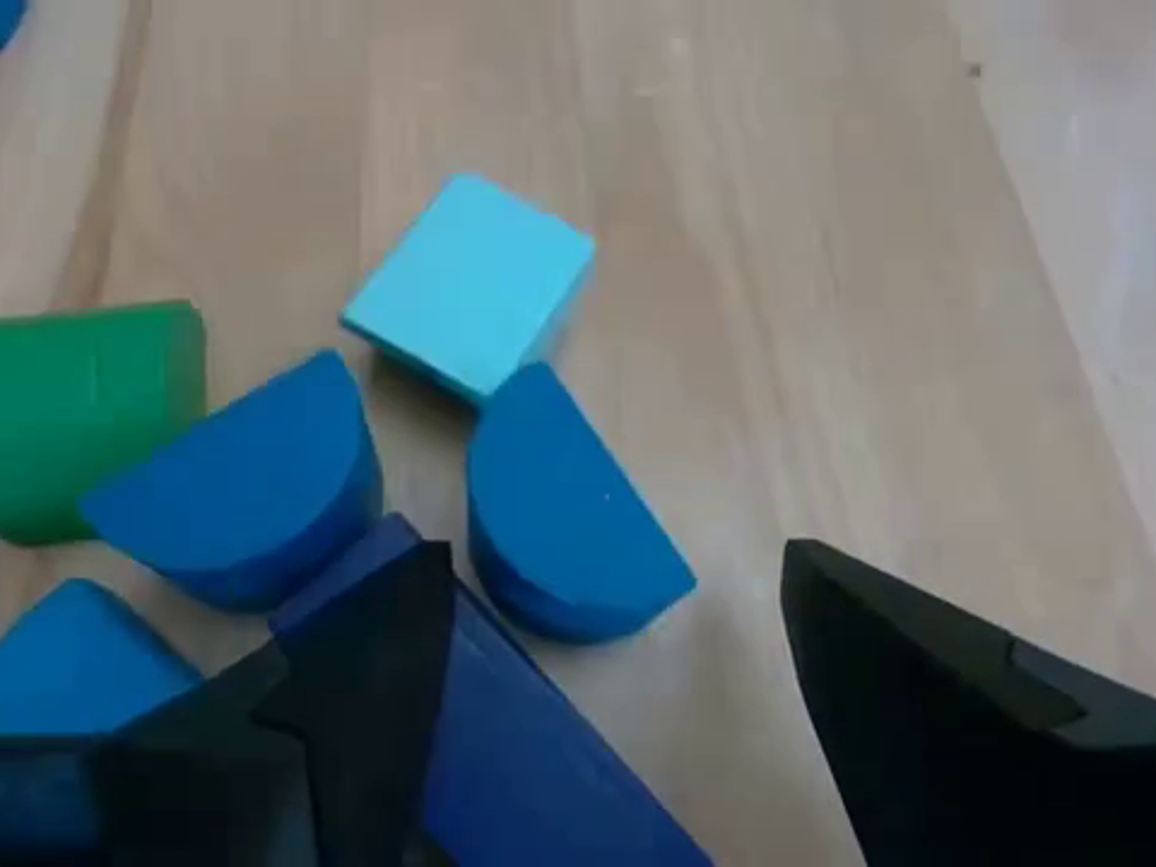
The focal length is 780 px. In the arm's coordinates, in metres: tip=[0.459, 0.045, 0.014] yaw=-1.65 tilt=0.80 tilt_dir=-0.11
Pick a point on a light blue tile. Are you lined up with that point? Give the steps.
Light blue tile: at (473, 275)
Spot straight below the gripper: (615, 569)
Offset right in the image ≈ -0.021 m
Offset up in the image ≈ 0.051 m
Image right, in the arm's axes = (cos(yaw), sin(yaw)) = (cos(-1.65), sin(-1.65)) = (-0.079, -0.997)
Image up, in the arm's axes = (-sin(yaw), cos(yaw)) = (0.997, -0.079)
Move = offset right × image right + offset up × image up = -0.021 × (-0.079, -0.997) + 0.051 × (0.997, -0.079) = (0.053, 0.017) m
Goal = tip + move = (0.459, 0.045) + (0.053, 0.017) = (0.512, 0.062) m
Distance to move = √(0.053² + 0.017²) = 0.056 m
Lined up (within 0.02 m)? 0.056 ≥ 0.02, so no
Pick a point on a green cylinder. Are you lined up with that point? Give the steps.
Green cylinder: at (73, 413)
Spot straight below the gripper: (615, 569)
Offset right in the image ≈ -0.080 m
Offset up in the image ≈ 0.024 m
Image right, in the arm's axes = (cos(yaw), sin(yaw)) = (cos(-1.65), sin(-1.65)) = (-0.079, -0.997)
Image up, in the arm's axes = (-sin(yaw), cos(yaw)) = (0.997, -0.079)
Move = offset right × image right + offset up × image up = -0.080 × (-0.079, -0.997) + 0.024 × (0.997, -0.079) = (0.030, 0.078) m
Goal = tip + move = (0.459, 0.045) + (0.030, 0.078) = (0.489, 0.123) m
Distance to move = √(0.030² + 0.078²) = 0.084 m
Lined up (within 0.02 m)? 0.084 ≥ 0.02, so no
